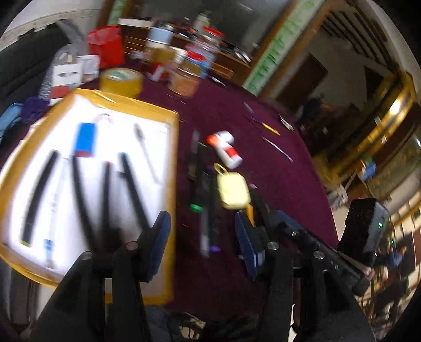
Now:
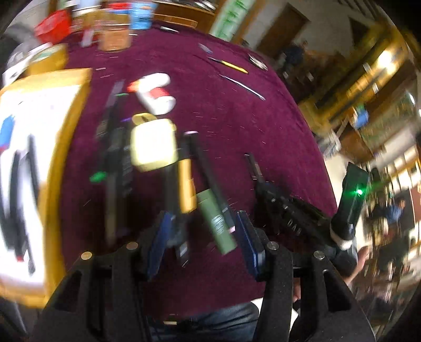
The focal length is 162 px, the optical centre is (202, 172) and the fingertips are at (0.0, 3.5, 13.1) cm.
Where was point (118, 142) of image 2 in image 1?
[208, 184]
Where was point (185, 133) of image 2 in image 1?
[249, 185]
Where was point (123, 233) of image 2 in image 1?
[214, 251]
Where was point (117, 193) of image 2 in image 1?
[209, 221]
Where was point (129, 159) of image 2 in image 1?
[217, 198]
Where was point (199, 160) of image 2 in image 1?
[257, 206]
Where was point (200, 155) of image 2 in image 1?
[257, 202]
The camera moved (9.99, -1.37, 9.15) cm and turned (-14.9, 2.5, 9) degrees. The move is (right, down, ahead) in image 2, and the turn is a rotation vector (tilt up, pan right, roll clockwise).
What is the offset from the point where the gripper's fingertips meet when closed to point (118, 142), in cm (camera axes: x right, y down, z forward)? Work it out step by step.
Match in image 1: (208, 184)
Lens distortion: too large to triangulate
Depth by eye ≈ 18.1 cm
Right of the camera ≈ -10.5 cm
Down from the camera ≈ -3.8 cm
From the fingertips = (right, down, depth) - fingertips = (-10.5, -3.8, 18.1) - (0.0, 3.5, 13.1) = (-10.5, -7.3, 5.0) cm
Between the fingers? no
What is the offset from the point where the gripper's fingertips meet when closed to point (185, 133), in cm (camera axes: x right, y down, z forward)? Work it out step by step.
Match in image 1: (249, 185)
Lens distortion: small
Without the rotation = (249, 185) rotated by (14.9, -2.5, -9) degrees = (240, 136)
Disparity in x = 240 - 185 = 55 px
Pixels from centre = 240 - 202 = 38 px
Depth = (focal length × move right - pixels from centre × move ahead) / disparity = (162 × 9.99 - 38 × 9.15) / 55 = (1618.38 - 347.7) / 55 = 1270.68 / 55 = 23.1 cm
Right of the camera ≈ -2.4 cm
Down from the camera ≈ -5.8 cm
From the fingertips = (right, down, depth) - fingertips = (-2.4, -5.8, 23.1) - (0.0, 3.5, 13.1) = (-2.4, -9.3, 10.0) cm
Between the fingers? no
